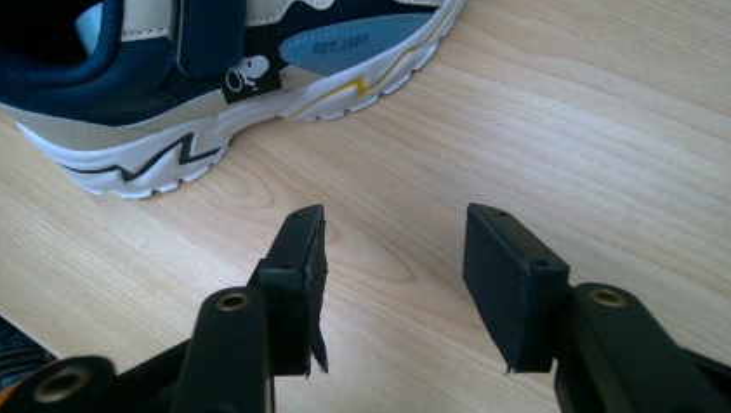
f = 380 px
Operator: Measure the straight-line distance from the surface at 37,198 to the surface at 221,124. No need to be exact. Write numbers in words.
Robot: twelve centimetres
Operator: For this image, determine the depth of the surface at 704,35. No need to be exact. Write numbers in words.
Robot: seventeen centimetres
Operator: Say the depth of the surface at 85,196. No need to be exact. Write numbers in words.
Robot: nineteen centimetres
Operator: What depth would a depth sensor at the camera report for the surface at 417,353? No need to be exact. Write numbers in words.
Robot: sixteen centimetres
